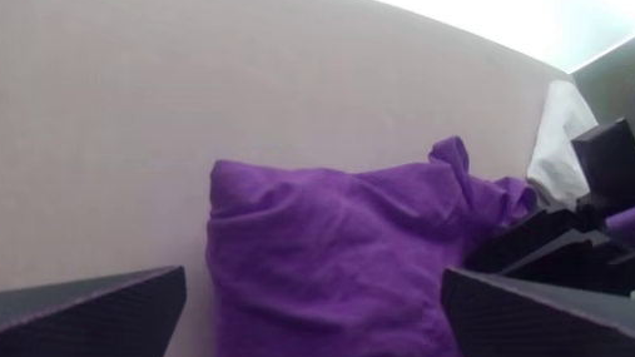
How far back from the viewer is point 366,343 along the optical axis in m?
0.221

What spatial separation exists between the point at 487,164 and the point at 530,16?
1.516 ft

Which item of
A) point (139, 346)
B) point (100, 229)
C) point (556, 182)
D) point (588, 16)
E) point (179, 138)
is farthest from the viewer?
point (588, 16)

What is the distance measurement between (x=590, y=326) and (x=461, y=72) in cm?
47.6

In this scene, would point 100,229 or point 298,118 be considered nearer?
point 100,229

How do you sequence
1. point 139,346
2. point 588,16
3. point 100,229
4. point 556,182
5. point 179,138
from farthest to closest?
point 588,16, point 556,182, point 179,138, point 100,229, point 139,346

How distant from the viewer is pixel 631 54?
85.2 centimetres

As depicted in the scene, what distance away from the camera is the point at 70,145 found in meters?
0.237

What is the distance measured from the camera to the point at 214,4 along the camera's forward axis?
329 mm

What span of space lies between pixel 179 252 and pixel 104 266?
4.8cm

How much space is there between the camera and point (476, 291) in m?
0.090

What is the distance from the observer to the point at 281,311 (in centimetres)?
21.2

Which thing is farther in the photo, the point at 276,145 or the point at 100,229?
the point at 276,145

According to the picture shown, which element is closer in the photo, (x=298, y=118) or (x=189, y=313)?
(x=189, y=313)

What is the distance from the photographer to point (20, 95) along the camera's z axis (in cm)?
22.6

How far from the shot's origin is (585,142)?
25.5cm

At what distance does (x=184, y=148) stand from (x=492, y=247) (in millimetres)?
244

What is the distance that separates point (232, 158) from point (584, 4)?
31.07 inches

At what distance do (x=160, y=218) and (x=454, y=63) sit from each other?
0.382m

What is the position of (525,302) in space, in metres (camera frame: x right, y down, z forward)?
(0.038, 0.023, 0.071)

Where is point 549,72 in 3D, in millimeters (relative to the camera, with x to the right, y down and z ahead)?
(394, -179, 644)

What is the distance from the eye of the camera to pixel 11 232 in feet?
0.664

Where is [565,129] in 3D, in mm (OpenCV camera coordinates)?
(329, -63, 504)
